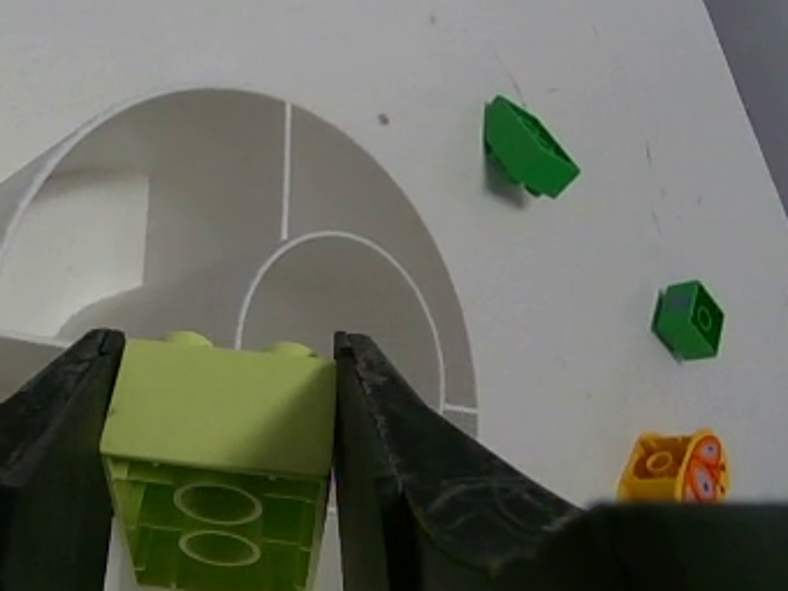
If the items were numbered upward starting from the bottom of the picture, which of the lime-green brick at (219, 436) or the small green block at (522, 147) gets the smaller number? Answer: the lime-green brick
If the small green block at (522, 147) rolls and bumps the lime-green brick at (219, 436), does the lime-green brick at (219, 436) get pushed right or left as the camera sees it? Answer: left
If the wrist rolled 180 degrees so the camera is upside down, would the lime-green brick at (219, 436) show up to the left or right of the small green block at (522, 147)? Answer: right
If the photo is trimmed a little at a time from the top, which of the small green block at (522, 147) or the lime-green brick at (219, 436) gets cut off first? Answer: the small green block
